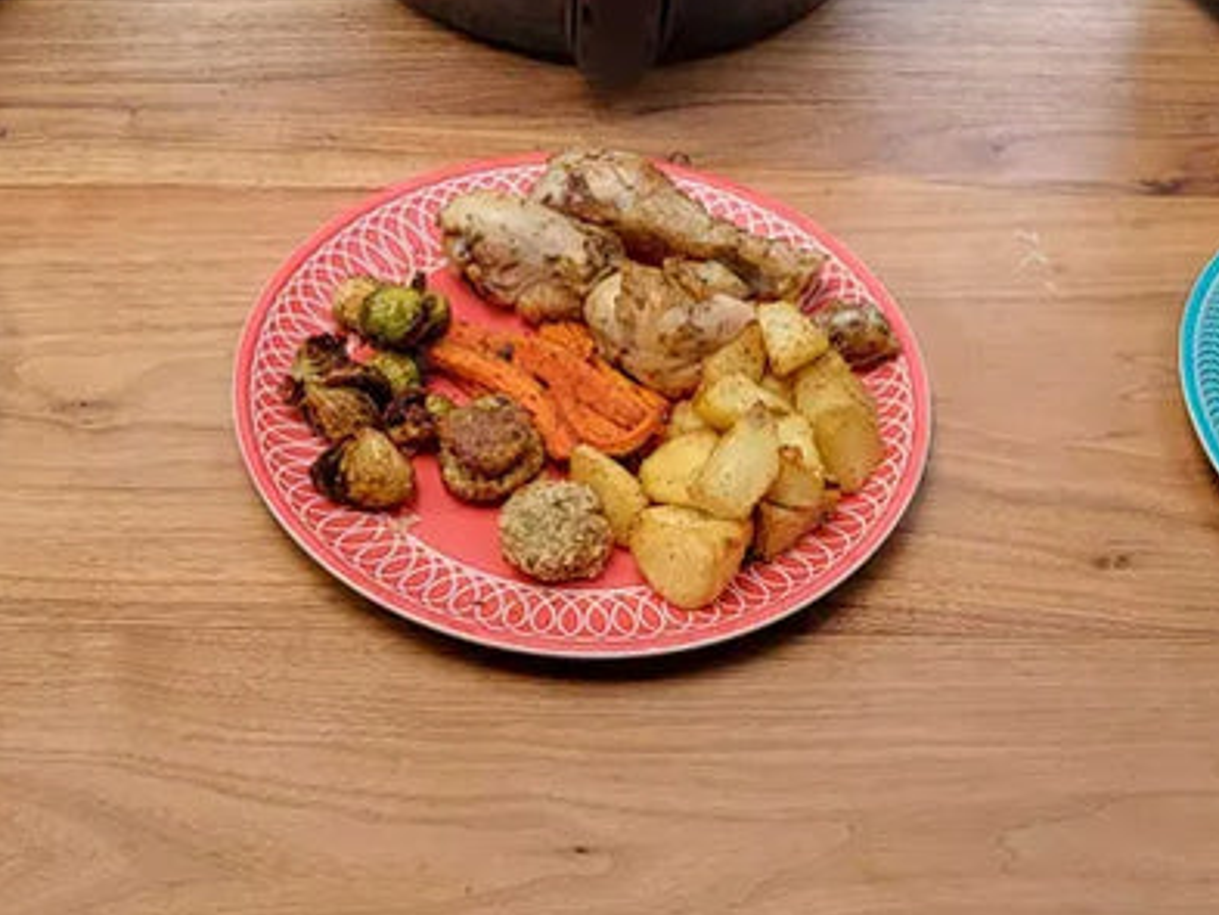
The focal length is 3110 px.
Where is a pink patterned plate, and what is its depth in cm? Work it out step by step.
Location: (466, 541)
Edge pixels: (234, 401), (901, 522)
Apparent size = sqrt((901 - 234)^2 + (522 - 401)^2) = 678 px
Real size: about 24.1 cm
Depth = focal length * real size / apparent size = 3110 * 24.1 / 678 = 110.5 cm
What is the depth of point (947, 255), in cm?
124.0
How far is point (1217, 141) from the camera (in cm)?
129.9
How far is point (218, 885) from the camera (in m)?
1.014
